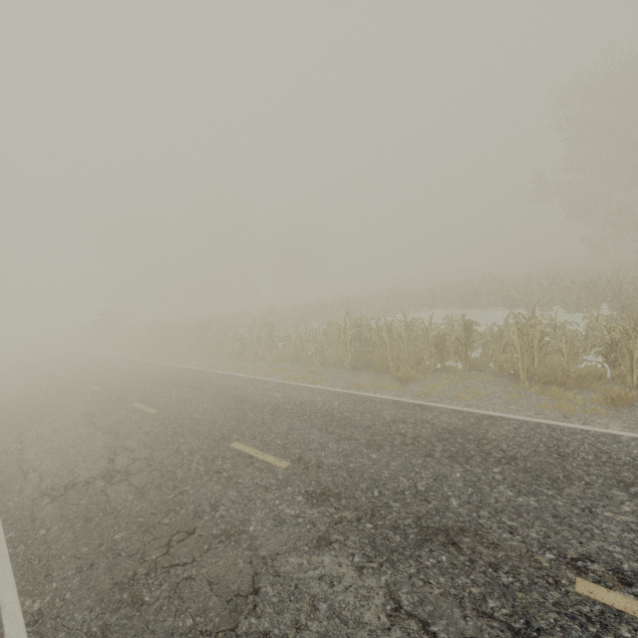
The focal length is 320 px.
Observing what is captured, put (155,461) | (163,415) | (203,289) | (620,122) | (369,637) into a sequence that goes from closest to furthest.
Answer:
(369,637) → (155,461) → (163,415) → (620,122) → (203,289)

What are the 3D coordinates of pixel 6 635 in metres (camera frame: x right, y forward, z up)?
(-3.53, 3.60, -3.57)

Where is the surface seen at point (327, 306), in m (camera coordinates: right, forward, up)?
(0.65, 24.48, 0.96)

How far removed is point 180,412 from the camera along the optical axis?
936 cm

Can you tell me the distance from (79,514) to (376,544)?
507 centimetres

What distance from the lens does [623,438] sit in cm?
531

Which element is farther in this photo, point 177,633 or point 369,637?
point 177,633

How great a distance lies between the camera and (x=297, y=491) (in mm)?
5055

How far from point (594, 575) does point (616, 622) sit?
1.44ft

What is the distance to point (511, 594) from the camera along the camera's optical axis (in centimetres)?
308

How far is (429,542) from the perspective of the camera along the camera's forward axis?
3.78m

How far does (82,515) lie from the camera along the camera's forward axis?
5398mm

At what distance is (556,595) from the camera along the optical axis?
119 inches

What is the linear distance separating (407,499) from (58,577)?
15.8 ft

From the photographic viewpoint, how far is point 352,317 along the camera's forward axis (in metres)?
24.3

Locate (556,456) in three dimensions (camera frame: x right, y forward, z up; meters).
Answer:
(3.75, 5.03, -2.16)

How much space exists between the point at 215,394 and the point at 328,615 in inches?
324

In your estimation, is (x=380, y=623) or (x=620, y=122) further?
(x=620, y=122)

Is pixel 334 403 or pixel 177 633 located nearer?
pixel 177 633

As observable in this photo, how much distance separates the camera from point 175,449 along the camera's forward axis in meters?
7.13

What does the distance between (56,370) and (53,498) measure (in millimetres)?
18055

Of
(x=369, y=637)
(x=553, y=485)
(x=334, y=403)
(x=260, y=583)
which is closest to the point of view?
(x=369, y=637)
